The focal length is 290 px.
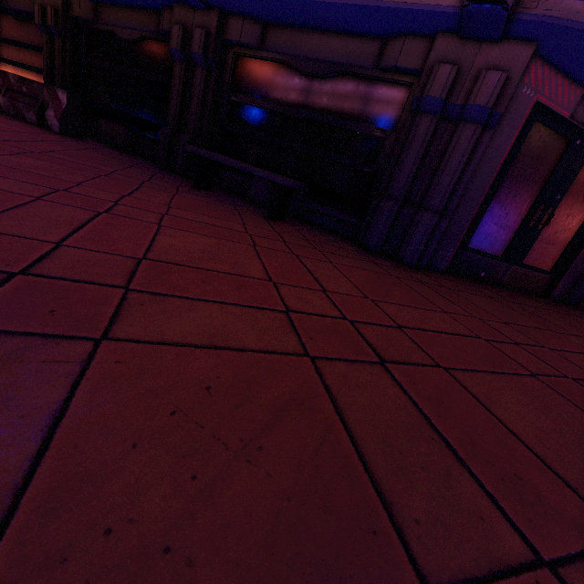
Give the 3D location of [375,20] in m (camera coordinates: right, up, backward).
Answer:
(1.15, 3.76, -4.04)

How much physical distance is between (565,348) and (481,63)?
11.7 ft

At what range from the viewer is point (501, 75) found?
11.7 feet

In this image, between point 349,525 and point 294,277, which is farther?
point 294,277

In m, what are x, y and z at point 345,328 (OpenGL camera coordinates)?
(0.33, -0.23, -1.83)

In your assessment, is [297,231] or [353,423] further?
[297,231]

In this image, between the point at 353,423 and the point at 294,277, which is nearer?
the point at 353,423

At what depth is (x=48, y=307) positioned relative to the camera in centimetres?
118

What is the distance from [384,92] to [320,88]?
1.14 meters

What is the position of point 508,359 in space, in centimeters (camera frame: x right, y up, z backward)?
(162, -51, -219)

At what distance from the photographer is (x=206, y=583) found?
1.92 feet

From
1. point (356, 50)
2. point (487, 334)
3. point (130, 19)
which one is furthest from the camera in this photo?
point (130, 19)

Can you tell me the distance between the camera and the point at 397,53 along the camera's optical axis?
167 inches

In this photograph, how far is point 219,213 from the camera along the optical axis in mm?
3824

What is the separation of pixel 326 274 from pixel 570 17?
370 cm

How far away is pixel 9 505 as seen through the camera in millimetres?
601

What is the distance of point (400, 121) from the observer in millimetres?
4570

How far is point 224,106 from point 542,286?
289 inches

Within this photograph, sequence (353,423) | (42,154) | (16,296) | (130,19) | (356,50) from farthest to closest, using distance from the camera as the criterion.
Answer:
(130,19) → (356,50) → (42,154) → (16,296) → (353,423)

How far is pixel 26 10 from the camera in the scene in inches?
324

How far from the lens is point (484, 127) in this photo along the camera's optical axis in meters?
3.93

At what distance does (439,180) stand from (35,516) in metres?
4.92

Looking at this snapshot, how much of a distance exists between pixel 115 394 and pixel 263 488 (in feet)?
1.75
